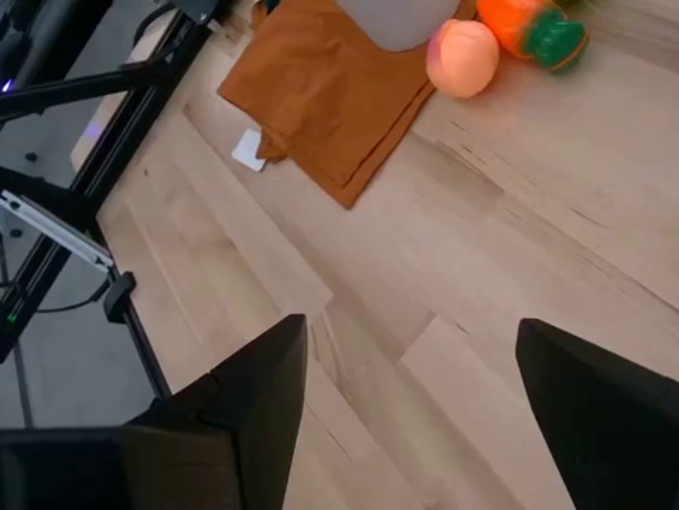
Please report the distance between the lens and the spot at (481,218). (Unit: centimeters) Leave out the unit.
30.7
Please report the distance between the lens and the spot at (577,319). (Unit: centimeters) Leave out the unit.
25.6
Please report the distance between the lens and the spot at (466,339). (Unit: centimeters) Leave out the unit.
29.3
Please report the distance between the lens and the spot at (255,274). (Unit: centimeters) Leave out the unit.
42.9
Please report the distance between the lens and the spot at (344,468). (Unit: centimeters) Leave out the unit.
32.3
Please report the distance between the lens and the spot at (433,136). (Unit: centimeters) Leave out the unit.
34.9
